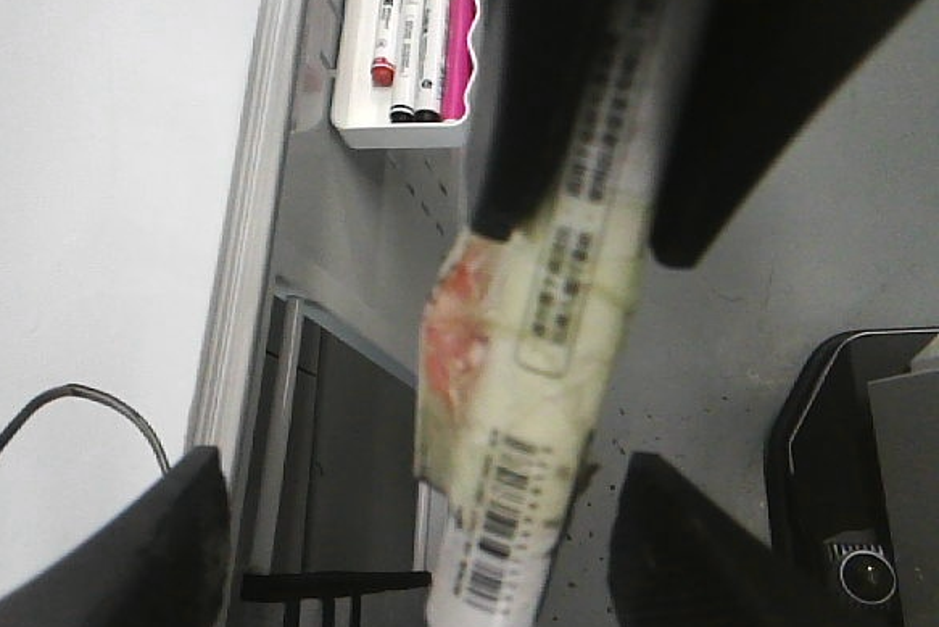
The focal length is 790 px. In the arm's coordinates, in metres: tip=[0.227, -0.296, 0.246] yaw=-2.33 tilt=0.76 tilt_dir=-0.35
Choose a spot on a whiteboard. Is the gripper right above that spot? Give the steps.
Whiteboard: pixel (78, 55)
Going straight down, the gripper lands at: (421, 506)
Error right in the picture ≈ -0.152 m
Error up in the picture ≈ 0.151 m
Picture right, in the arm's axes = (cos(yaw), sin(yaw)) = (cos(-2.33), sin(-2.33)) = (-0.688, -0.725)
Picture up, in the arm's axes = (-sin(yaw), cos(yaw)) = (0.725, -0.688)
Move = error right · picture right + error up · picture up = -0.152 · (-0.688, -0.725) + 0.151 · (0.725, -0.688) = (0.214, 0.006) m
New position = tip + move = (0.227, -0.296) + (0.214, 0.006) = (0.441, -0.290) m
Length of the move = √(0.214² + 0.006²) = 0.214 m
Lined up (within 0.02 m)? 0.214 ≥ 0.02, so no
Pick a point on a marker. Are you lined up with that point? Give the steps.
Marker: pixel (382, 70)
Going straight down, the gripper lands at: (421, 506)
Error right in the picture ≈ -0.126 m
Error up in the picture ≈ 0.271 m
Picture right, in the arm's axes = (cos(yaw), sin(yaw)) = (cos(-2.33), sin(-2.33)) = (-0.688, -0.725)
Picture up, in the arm's axes = (-sin(yaw), cos(yaw)) = (0.725, -0.688)
Move = error right · picture right + error up · picture up = -0.126 · (-0.688, -0.725) + 0.271 · (0.725, -0.688) = (0.283, -0.095) m
New position = tip + move = (0.227, -0.296) + (0.283, -0.095) = (0.510, -0.391) m
Length of the move = √(0.283² + (-0.095)²) = 0.299 m
Lined up (within 0.02 m)? 0.299 ≥ 0.02, so no
